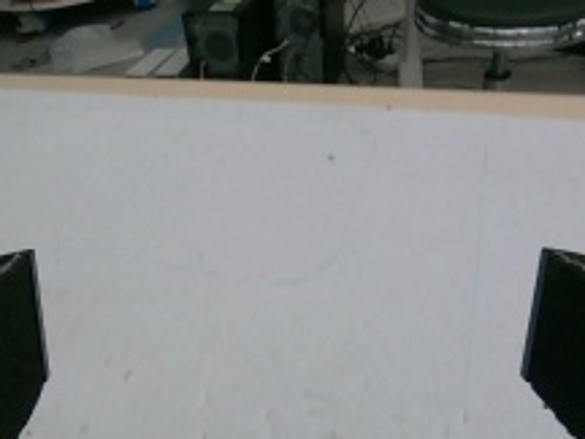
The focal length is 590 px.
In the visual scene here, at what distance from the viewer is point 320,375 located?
0.263m

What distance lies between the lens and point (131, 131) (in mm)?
461

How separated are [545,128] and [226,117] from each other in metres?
0.227

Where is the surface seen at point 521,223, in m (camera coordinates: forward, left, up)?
(0.340, -0.124, -0.003)

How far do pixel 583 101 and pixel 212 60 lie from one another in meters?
1.373

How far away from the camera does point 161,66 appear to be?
1883 millimetres

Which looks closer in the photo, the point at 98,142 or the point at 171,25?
the point at 98,142

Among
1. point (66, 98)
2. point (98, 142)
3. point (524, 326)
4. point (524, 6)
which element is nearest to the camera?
point (524, 326)

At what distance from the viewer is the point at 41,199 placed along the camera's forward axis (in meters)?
0.392

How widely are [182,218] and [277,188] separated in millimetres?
64

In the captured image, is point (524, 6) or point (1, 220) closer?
point (1, 220)

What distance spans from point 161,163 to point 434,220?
0.632 feet

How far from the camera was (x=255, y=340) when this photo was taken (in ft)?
0.921

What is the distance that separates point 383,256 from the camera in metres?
0.324

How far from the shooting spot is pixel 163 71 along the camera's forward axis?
184.2cm

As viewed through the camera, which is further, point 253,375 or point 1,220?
point 1,220

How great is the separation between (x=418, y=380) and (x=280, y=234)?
0.399 feet

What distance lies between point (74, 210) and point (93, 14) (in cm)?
290.6

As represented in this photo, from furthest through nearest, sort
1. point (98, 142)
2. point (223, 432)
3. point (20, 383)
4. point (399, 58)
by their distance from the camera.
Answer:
point (399, 58) → point (98, 142) → point (223, 432) → point (20, 383)

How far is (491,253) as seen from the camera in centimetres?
32.1

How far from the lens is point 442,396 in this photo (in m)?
0.251

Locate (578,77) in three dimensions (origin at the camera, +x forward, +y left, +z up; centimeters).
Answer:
(187.4, -83.7, 41.9)

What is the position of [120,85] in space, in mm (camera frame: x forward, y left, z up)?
(538, 160, 125)
